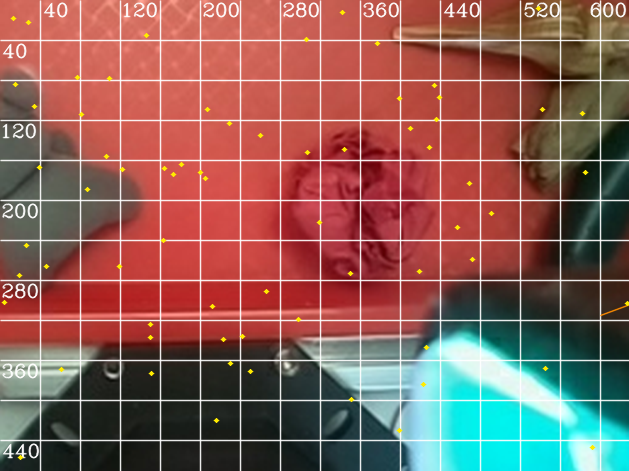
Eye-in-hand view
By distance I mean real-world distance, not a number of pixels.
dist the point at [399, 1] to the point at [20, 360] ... 0.203 metres
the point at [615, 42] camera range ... 0.315 metres
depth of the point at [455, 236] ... 0.328 metres
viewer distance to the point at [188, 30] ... 0.299 metres
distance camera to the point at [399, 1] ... 0.318 metres
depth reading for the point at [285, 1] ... 0.308 metres
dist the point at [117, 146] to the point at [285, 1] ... 0.086 metres
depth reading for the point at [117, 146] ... 0.296 metres
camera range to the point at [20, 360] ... 0.300 metres
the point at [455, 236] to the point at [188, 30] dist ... 0.130 metres
